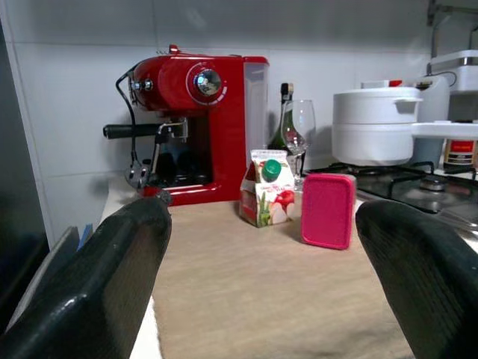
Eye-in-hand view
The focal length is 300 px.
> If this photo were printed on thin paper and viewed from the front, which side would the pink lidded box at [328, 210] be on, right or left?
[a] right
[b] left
[a] right
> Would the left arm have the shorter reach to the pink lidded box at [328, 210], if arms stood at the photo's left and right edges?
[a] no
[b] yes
[a] no
